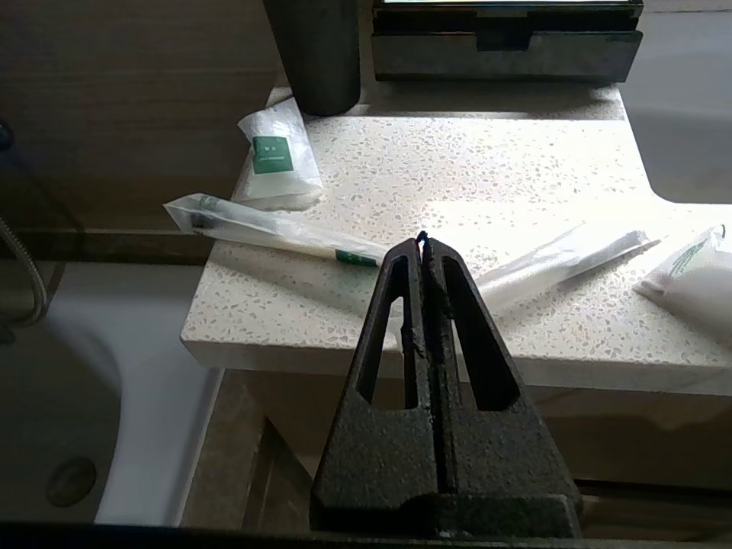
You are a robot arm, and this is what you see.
1. please estimate depth for the white pouch seen at (x=727, y=293)
(in centimeters)
27.1
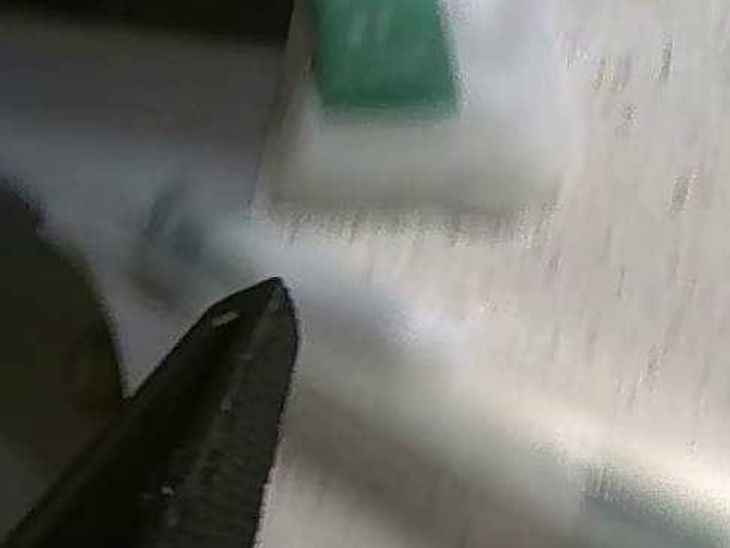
2. please estimate depth for the green square label seen at (x=399, y=70)
(in centimeters)
19.4
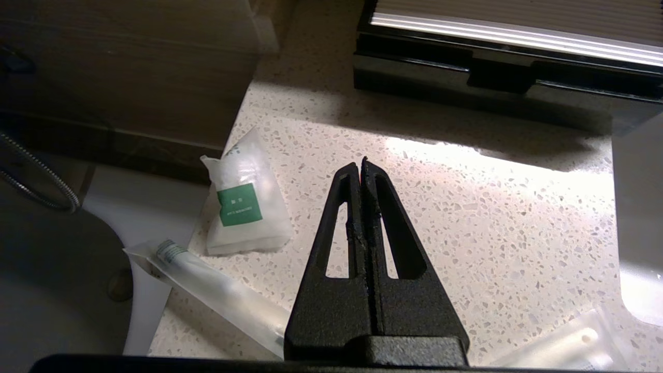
3. please estimate depth for the spot at (x=92, y=83)
(in centimeters)
47.6
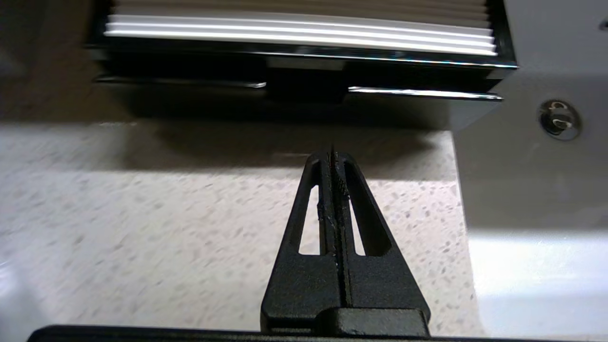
4. please estimate depth for the box seen at (x=304, y=62)
(in centimeters)
15.7
